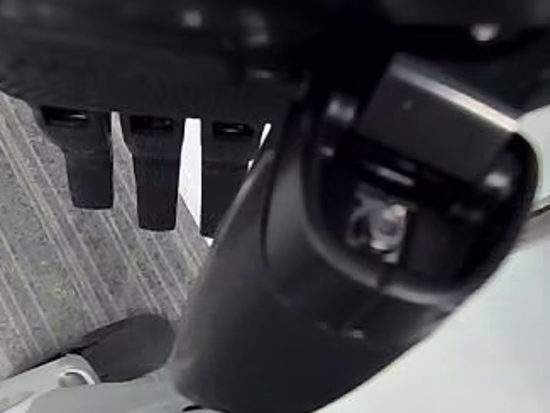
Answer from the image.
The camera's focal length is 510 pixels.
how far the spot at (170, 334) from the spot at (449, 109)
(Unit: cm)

approx 62.6 cm

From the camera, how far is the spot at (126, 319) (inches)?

It's about 25.6 in away.

